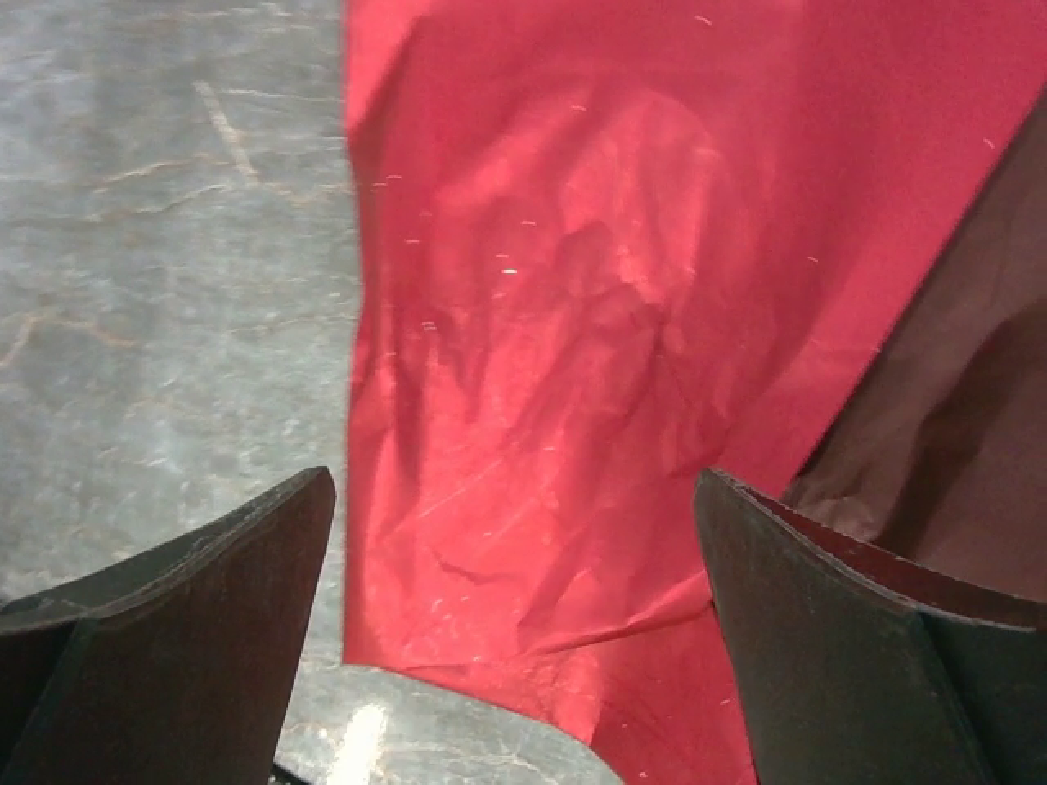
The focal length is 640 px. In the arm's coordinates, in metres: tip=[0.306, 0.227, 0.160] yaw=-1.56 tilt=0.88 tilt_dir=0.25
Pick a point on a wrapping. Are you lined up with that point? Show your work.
Wrapping: pixel (651, 221)
Spot straight below the gripper: (589, 440)
Error right in the picture ≈ 0.026 m
Error up in the picture ≈ 0.083 m
Picture right, in the arm's axes = (cos(yaw), sin(yaw)) = (cos(-1.56), sin(-1.56)) = (0.011, -1.000)
Picture up, in the arm's axes = (-sin(yaw), cos(yaw)) = (1.000, 0.011)
Move = error right × picture right + error up × picture up = 0.026 × (0.011, -1.000) + 0.083 × (1.000, 0.011) = (0.083, -0.025) m
Target = tip + move = (0.306, 0.227) + (0.083, -0.025) = (0.389, 0.202) m
Distance to move = √(0.083² + (-0.025)²) = 0.087 m
Lined up (within 0.02 m)? 0.087 ≥ 0.02, so no
